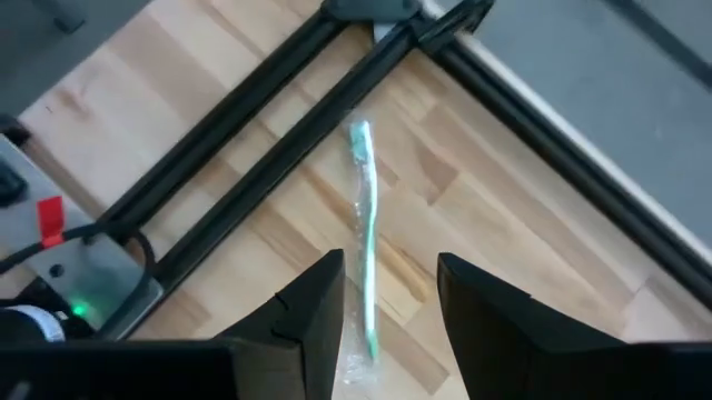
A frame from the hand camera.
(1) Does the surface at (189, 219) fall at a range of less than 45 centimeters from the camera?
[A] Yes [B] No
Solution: [A]
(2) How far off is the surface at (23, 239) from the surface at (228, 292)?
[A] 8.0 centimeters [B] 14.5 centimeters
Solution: [B]
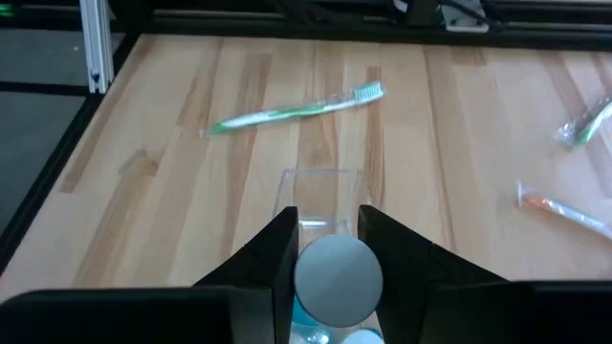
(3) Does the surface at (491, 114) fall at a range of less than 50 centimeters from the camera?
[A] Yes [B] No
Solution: [A]
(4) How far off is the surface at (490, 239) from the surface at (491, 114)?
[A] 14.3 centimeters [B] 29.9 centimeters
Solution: [A]
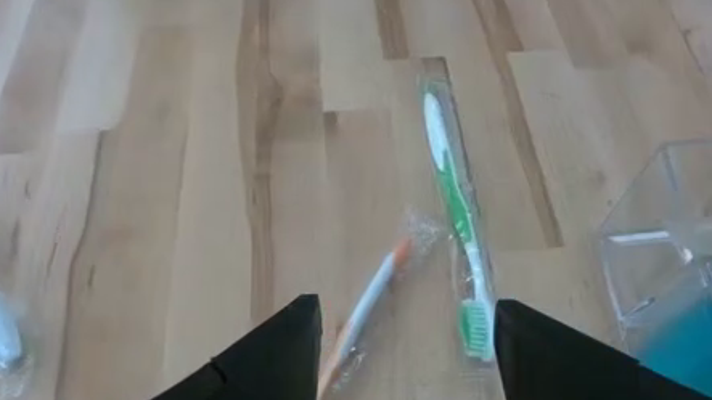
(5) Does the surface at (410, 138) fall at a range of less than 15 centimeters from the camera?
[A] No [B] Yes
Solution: [A]
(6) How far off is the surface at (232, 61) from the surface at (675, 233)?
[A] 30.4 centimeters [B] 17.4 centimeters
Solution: [A]
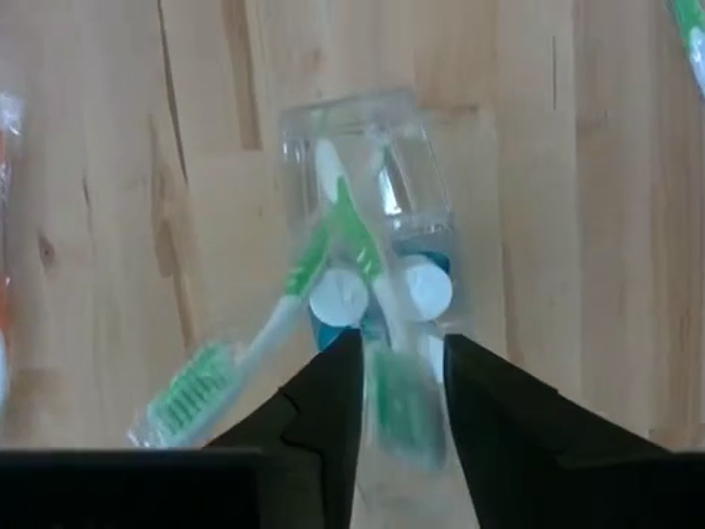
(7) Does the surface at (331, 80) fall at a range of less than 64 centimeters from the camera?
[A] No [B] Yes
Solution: [B]
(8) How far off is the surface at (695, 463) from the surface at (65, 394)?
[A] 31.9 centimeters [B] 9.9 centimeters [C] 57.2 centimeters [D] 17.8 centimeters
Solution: [A]
